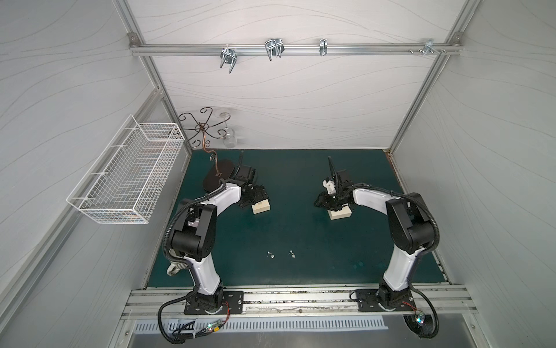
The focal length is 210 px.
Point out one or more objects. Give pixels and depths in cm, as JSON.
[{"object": "white vented cable duct", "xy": [378, 322], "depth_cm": 72.0}, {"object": "aluminium front rail", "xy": [148, 304], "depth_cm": 75.4}, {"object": "white wire basket", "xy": [126, 184], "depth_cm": 69.5}, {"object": "clear glass cup", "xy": [230, 140], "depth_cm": 101.5}, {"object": "aluminium crossbar rail", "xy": [135, 49], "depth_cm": 78.3}, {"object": "black metal jewelry stand", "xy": [202, 127], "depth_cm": 88.4}]
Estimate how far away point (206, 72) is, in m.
0.92
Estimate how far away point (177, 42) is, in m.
0.82
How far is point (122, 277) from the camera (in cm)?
73.0
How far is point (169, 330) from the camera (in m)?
0.70
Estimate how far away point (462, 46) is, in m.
0.80
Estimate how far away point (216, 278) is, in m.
0.65
